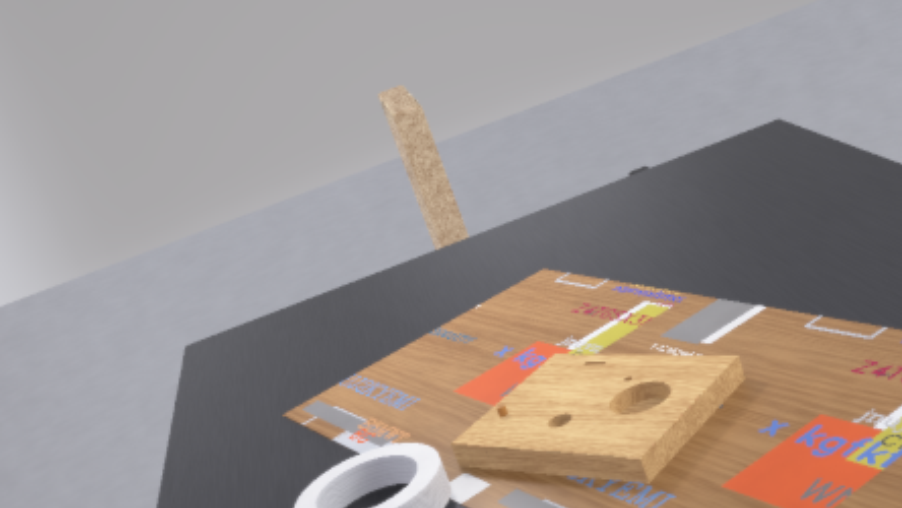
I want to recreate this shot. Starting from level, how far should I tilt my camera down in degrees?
Roughly 16 degrees
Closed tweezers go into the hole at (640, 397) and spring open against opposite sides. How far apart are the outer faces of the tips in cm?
Roughly 4.5cm
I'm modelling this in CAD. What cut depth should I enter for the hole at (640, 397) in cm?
Roughly 1.4cm
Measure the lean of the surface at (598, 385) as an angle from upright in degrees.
Roughly 90 degrees
